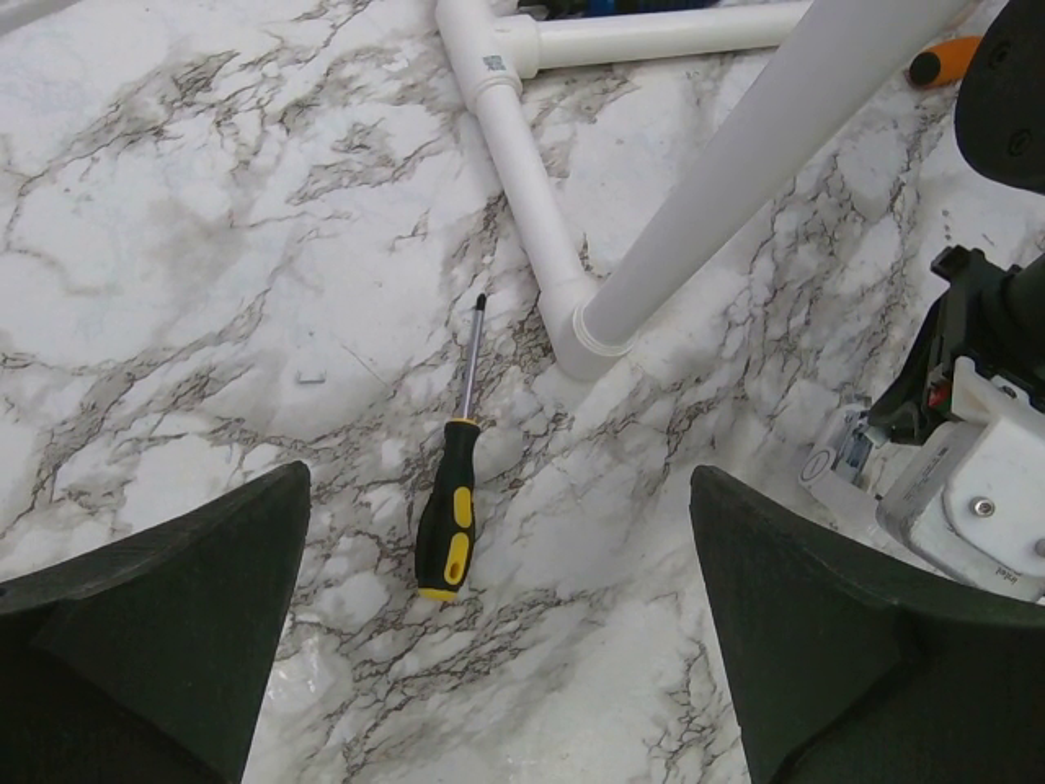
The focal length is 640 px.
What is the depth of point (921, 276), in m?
0.42
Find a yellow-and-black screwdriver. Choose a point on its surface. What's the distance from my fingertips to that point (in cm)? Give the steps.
Where the fingertips would meet: at (498, 481), depth ≈ 14.9 cm
Yellow-and-black screwdriver: at (441, 556), depth ≈ 28.3 cm
Forward = object depth - fingertip depth = 28.3 - 14.9 = 13.4 cm
Right of the fingertips ≈ -3.1 cm
Down from the fingertips ≈ 5.0 cm
Distance = sqrt(forward^2 + right^2 + down^2) = sqrt(13.4^2 + (-3.1)^2 + 5.0^2) = 14.6 cm
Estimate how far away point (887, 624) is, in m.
0.07
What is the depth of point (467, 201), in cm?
36.4
